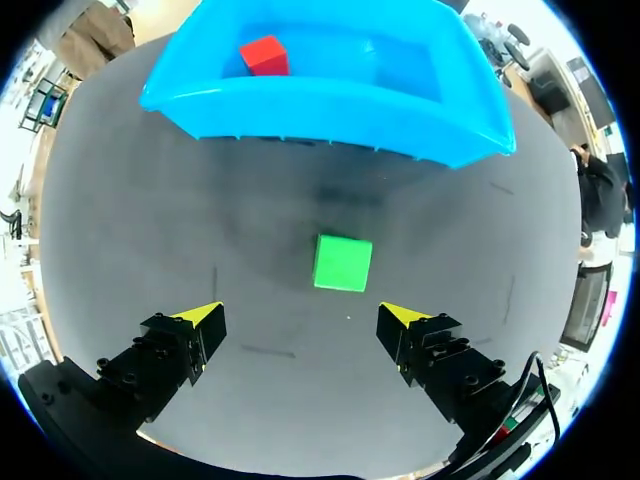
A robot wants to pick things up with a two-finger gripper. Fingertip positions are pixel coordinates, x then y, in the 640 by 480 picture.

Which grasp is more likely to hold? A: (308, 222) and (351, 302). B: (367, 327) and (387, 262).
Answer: A

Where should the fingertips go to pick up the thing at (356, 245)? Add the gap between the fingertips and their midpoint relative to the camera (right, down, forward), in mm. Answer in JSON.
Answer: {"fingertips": [[298, 254], [376, 265]], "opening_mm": 53, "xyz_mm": [20, 18, 139]}

